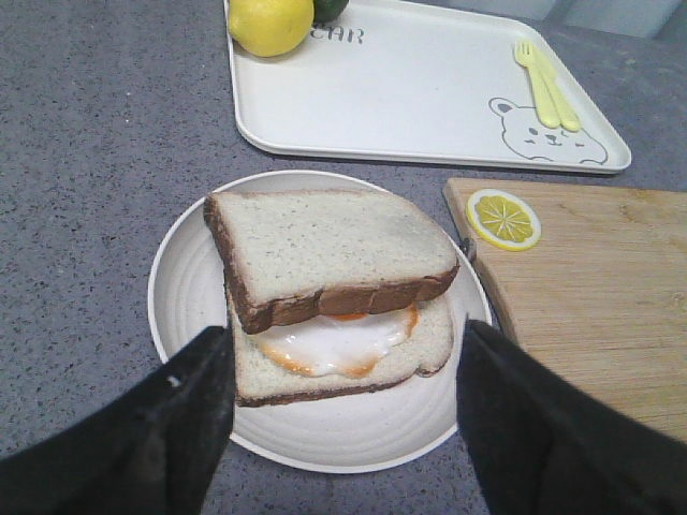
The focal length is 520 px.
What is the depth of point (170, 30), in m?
0.480
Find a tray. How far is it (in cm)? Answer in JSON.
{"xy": [430, 87], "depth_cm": 52.4}
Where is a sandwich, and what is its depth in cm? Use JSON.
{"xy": [333, 285], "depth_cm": 27.0}
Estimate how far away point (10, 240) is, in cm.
30.5
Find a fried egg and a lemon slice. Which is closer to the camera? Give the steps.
Fried egg: at (337, 337), depth ≈ 28.9 cm
Lemon slice: at (502, 220), depth ≈ 39.3 cm
Depths: 28.9 < 39.3
Closer to the camera: fried egg
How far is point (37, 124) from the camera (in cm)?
36.7
